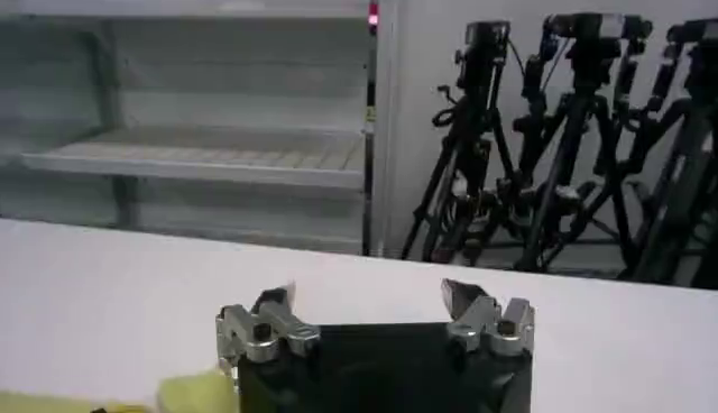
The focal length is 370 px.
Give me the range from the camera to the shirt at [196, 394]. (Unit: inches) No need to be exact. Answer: 9 inches
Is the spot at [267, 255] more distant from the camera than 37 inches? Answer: No
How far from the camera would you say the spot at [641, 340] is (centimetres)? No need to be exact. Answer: 29 centimetres
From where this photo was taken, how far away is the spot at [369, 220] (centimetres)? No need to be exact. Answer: 81 centimetres
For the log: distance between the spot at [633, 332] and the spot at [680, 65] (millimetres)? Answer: 1060 millimetres
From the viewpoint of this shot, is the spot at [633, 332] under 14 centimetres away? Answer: No
